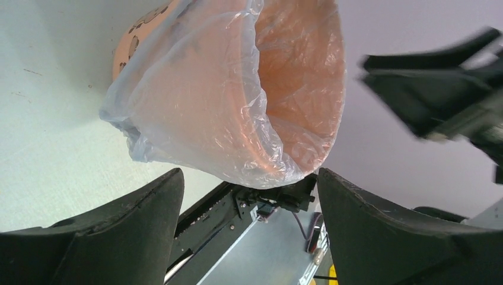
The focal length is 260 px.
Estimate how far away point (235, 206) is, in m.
0.573
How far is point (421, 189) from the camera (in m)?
0.738
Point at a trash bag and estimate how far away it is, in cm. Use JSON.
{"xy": [224, 102], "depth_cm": 19.3}
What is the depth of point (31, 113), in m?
0.282
